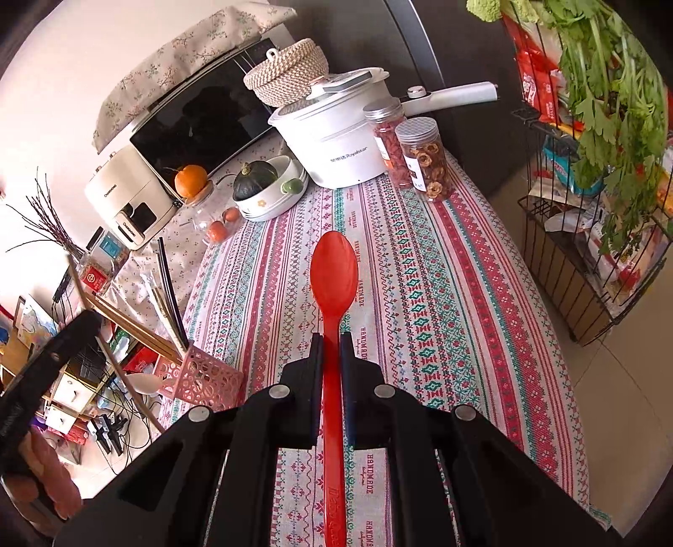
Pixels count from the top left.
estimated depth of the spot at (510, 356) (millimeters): 188
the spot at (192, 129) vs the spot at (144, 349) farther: spot at (144, 349)
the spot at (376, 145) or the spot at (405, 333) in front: spot at (405, 333)
